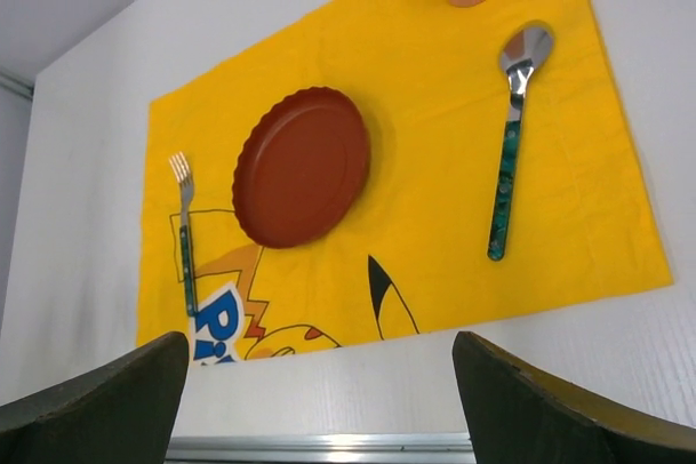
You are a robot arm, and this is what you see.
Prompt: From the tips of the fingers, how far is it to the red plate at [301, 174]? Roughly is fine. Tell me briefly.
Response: It measures 35 centimetres.

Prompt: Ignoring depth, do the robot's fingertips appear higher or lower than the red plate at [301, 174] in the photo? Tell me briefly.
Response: The robot's fingertips are lower in the photo.

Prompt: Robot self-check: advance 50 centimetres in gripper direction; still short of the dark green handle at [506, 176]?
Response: No.

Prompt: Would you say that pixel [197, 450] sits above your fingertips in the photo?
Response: No.

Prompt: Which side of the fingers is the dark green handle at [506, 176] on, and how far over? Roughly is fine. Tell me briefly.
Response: 14 centimetres to the right, roughly.

